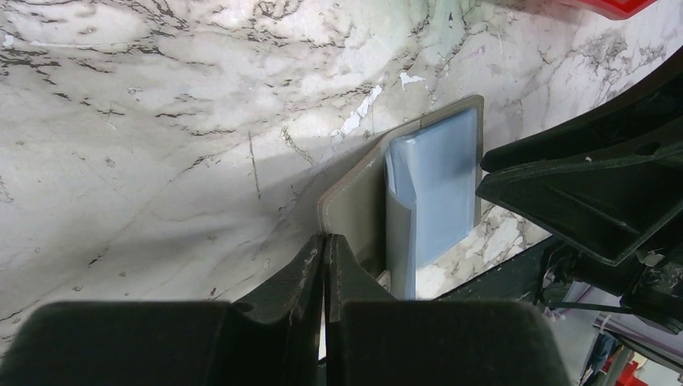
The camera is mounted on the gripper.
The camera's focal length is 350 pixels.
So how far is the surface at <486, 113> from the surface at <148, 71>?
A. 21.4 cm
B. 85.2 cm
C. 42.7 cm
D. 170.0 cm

A

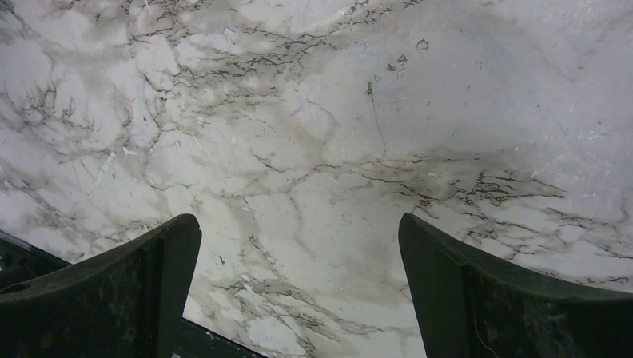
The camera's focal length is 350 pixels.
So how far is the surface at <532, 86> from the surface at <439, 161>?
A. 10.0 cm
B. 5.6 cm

B

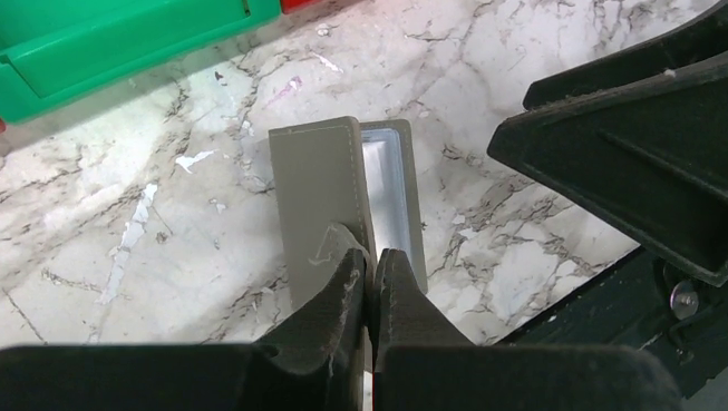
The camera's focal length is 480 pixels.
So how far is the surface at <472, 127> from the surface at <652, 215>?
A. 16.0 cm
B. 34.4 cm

A

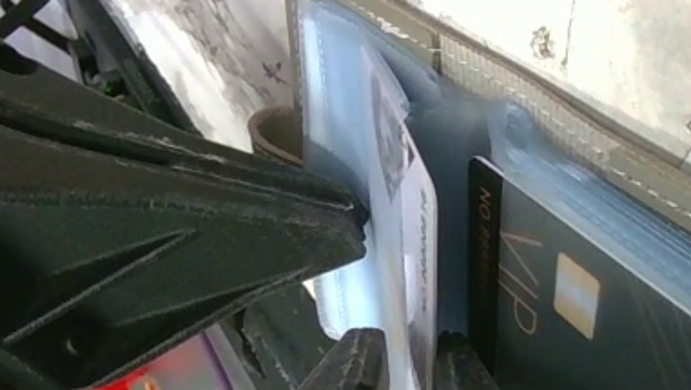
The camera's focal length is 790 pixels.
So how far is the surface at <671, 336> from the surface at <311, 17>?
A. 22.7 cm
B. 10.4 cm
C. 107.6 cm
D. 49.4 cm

B

